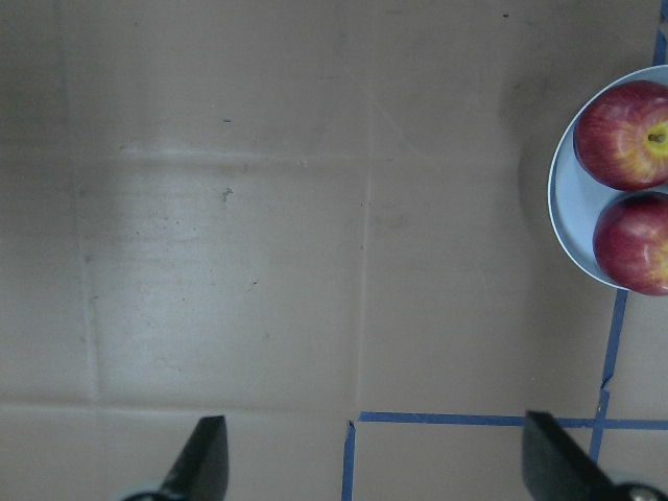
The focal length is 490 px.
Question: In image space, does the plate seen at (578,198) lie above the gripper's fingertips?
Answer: Yes.

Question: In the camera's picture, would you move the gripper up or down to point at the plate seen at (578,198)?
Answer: Go up to aim at the plate.

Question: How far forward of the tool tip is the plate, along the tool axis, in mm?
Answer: Something like 259 mm.

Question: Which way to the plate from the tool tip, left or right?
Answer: That's right.

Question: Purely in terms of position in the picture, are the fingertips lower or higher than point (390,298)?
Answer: In the picture, the fingertips appear lower than point (390,298).

